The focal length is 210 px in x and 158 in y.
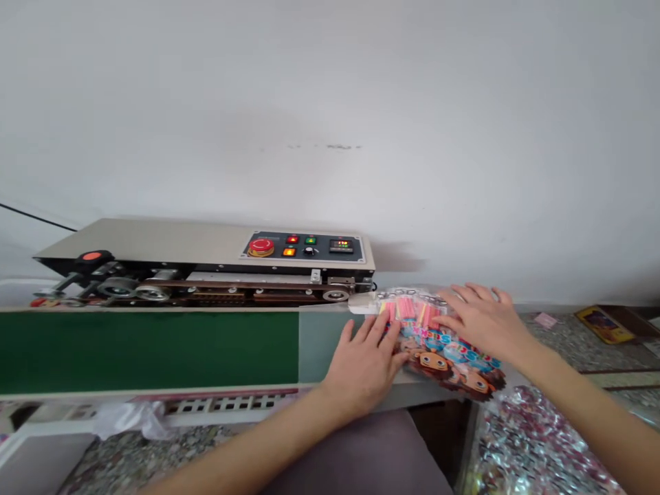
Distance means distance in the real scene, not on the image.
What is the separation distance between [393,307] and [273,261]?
239mm

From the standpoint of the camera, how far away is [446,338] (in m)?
0.318

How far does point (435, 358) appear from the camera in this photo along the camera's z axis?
0.983 ft

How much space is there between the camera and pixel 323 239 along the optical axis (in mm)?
458

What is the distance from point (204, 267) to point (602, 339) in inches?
68.05

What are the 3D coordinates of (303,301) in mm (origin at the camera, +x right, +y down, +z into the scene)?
(-48, 136, 414)

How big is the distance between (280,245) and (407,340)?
0.319m

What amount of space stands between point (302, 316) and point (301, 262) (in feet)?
0.409

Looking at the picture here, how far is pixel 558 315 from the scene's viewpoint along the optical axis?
1036 mm

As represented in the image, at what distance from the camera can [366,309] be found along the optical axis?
0.397 meters

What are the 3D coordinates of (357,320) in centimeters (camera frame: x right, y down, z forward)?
(5.0, 17.2, 37.6)

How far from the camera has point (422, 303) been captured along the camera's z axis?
1.206 ft

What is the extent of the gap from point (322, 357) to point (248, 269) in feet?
0.745

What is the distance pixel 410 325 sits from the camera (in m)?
0.347

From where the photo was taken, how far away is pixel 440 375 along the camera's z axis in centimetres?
27.3

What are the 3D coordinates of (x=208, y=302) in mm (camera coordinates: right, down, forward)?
(-224, 136, 424)

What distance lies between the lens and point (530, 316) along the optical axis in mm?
993
